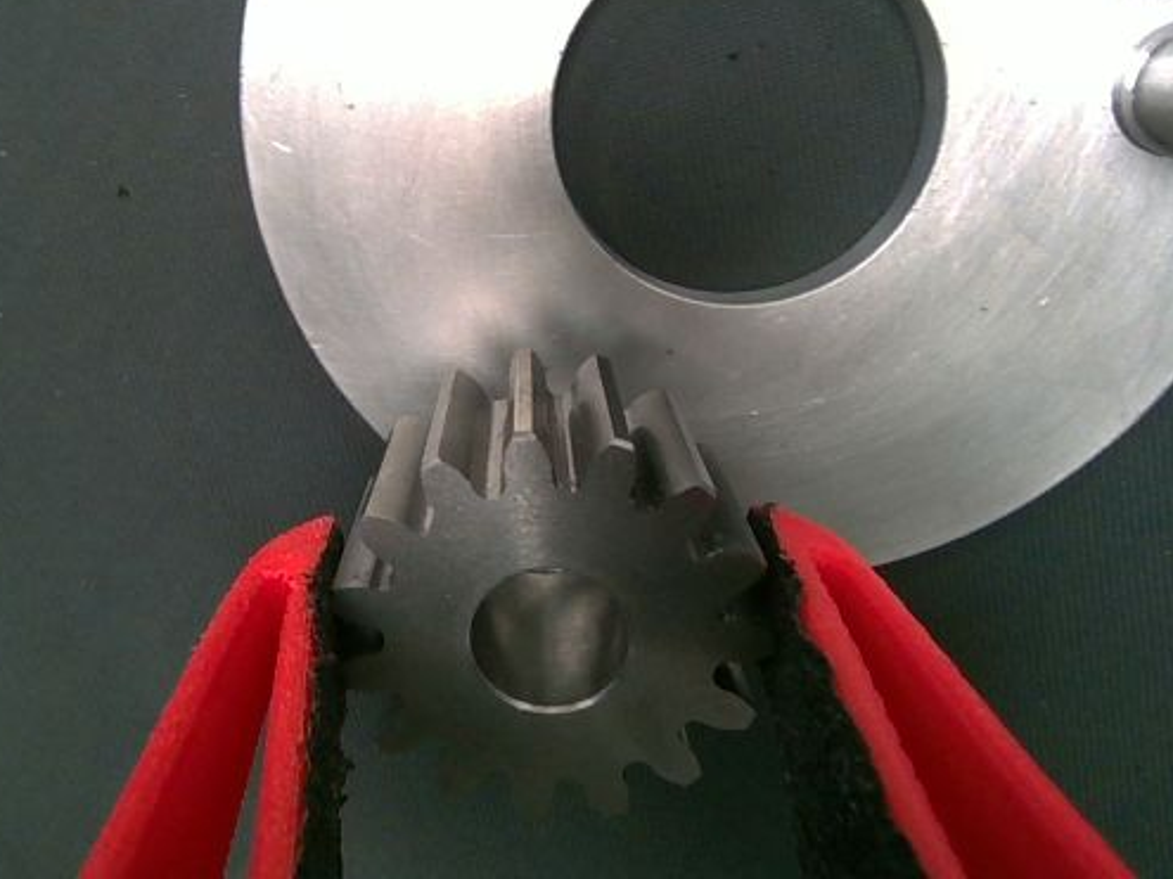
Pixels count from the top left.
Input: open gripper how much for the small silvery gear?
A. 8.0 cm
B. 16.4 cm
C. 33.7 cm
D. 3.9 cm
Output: D
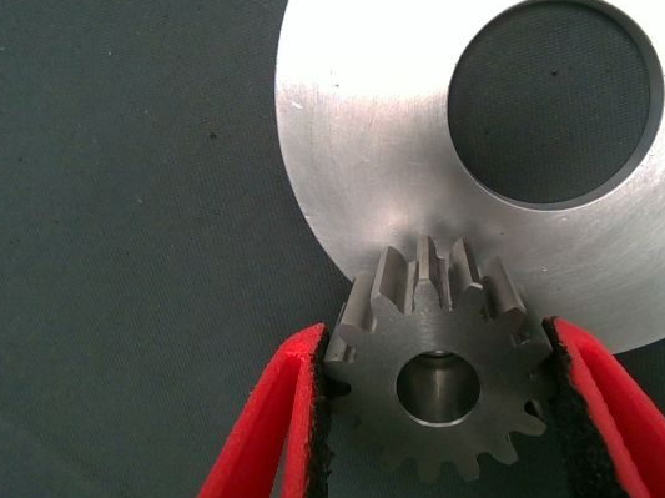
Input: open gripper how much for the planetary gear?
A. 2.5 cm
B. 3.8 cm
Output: B
